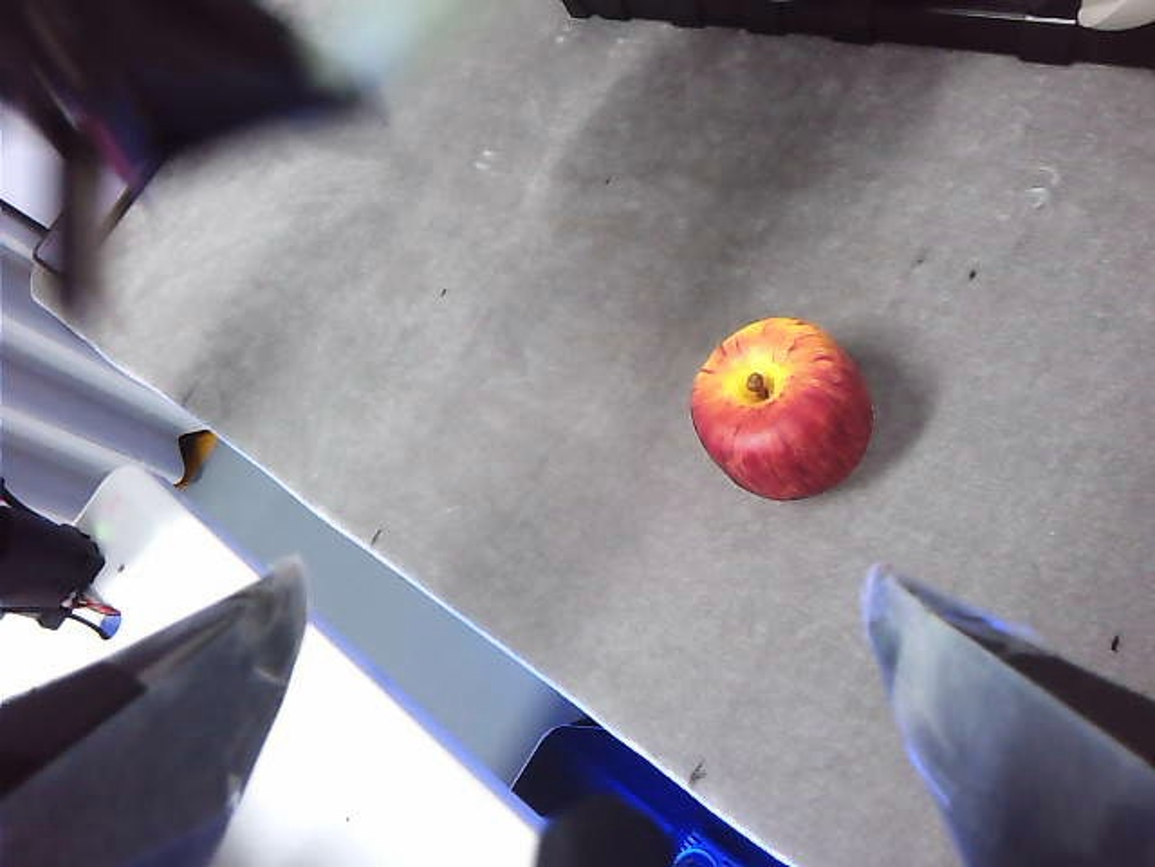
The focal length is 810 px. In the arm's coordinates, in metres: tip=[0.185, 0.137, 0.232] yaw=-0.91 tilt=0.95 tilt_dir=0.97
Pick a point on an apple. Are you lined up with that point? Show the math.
Apple: at (780, 401)
Where the gripper would land if lowered vertically: (809, 767)
Offset right in the picture ≈ 0.015 m (measured parallel to the ground, though from here the point appears left of the landing spot)
Offset up in the picture ≈ 0.123 m
Picture right, in the arm's axes = (cos(yaw), sin(yaw)) = (cos(-0.91), sin(-0.91)) = (0.614, -0.790)
Picture up, in the arm's axes = (-sin(yaw), cos(yaw)) = (0.790, 0.614)
Move = offset right × picture right + offset up × picture up = 0.015 × (0.614, -0.790) + 0.123 × (0.790, 0.614) = (0.106, 0.064) m
New position = tip + move = (0.185, 0.137) + (0.106, 0.064) = (0.291, 0.201) m
Length of the move = √(0.106² + 0.064²) = 0.124 m
Lined up (within 0.02 m)? 0.124 ≥ 0.02, so no
